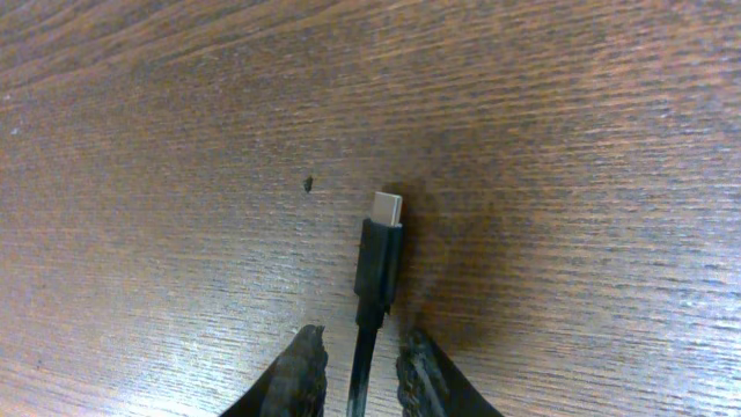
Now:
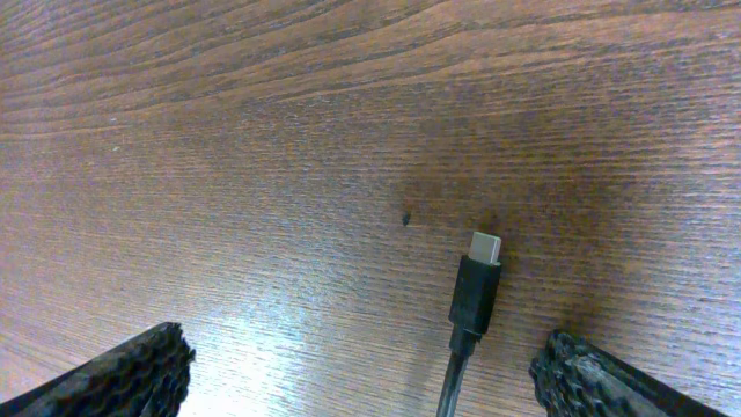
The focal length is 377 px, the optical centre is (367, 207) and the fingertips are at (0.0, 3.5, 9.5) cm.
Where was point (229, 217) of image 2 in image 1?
[137, 198]
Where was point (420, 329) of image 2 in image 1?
[335, 306]
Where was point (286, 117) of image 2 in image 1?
[178, 80]
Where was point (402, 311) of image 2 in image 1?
[315, 286]
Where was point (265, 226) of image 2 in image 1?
[173, 205]
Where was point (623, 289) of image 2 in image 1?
[532, 244]
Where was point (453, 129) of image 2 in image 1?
[345, 77]
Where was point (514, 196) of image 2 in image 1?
[414, 148]
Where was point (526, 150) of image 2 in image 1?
[421, 94]
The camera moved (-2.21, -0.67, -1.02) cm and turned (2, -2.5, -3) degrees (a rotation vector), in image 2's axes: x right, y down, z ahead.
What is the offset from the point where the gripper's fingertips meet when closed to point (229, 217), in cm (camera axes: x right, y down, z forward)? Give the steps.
Match in image 1: (137, 198)
Lens distortion: small
With the camera's turn undone = (137, 198) rotated by (-2, 2.5, 3) degrees = (160, 200)
Parallax in x = 160 − 229 = -69 px
Pixels from centre = 160 − 367 = -207 px
Depth = (focal length × move right − pixels from centre × move ahead) / parallax = (377 × (-2.21) − (-207) × (-1.02)) / (-69) = (-833.17 − 211.14) / (-69) = -1044.31 / (-69) = 15.1 cm
Right of the camera = (x − centre x) × depth / focal length = (229 − 367) × 15.1 / 377 = -5.5 cm
Down from the camera = (y − centre y) × depth / focal length = (217 − 207) × 15.1 / 377 = 0.4 cm
From the fingertips = (right, down, depth) − fingertips = (-5.5, 0.4, 15.1) − (0.0, 3.5, 9.5) = (-5.5, -3.1, 5.6) cm
Between the fingers? no
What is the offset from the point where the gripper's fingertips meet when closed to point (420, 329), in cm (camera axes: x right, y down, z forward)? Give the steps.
Match in image 1: (335, 306)
Lens distortion: small
With the camera's turn undone = (335, 306) rotated by (-2, 2.5, 3) degrees = (346, 318)
Parallax in x = 346 − 420 = -74 px
Pixels from centre = 346 − 367 = -21 px
Depth = (focal length × move right − pixels from centre × move ahead) / parallax = (377 × (-2.21) − (-21) × (-1.02)) / (-74) = (-833.17 − 21.42) / (-74) = -854.59 / (-74) = 11.5 cm
Right of the camera = (x − centre x) × depth / focal length = (420 − 367) × 11.5 / 377 = 1.6 cm
Down from the camera = (y − centre y) × depth / focal length = (329 − 207) × 11.5 / 377 = 3.7 cm
From the fingertips = (right, down, depth) − fingertips = (1.6, 3.7, 11.5) − (0.0, 3.5, 9.5) = (1.6, 0.2, 2.0) cm
Between the fingers? no
